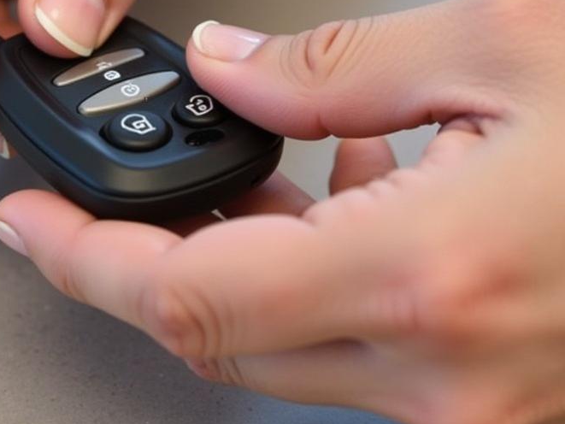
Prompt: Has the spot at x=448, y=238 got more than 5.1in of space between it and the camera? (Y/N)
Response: Y

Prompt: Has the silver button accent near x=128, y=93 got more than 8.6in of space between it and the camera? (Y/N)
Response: Y

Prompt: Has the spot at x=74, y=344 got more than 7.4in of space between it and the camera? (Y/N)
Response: Y

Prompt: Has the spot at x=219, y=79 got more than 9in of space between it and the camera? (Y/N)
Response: Y

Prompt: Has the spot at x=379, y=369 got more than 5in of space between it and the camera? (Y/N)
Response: Y

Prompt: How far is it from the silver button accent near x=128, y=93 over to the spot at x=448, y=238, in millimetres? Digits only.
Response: 70

